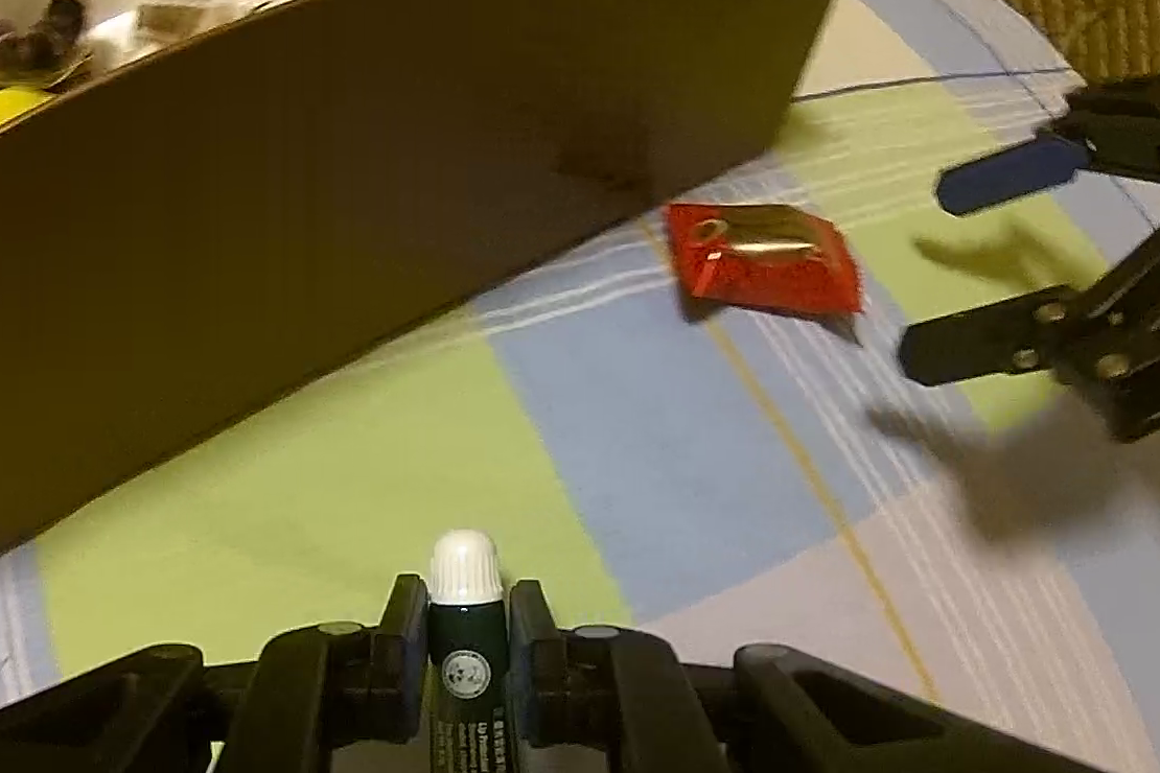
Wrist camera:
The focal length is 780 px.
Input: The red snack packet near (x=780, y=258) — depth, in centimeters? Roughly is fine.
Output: 23 cm
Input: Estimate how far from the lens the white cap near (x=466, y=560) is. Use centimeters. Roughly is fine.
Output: 15 cm
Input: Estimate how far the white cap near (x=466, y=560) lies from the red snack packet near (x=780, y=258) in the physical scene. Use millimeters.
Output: 145 mm
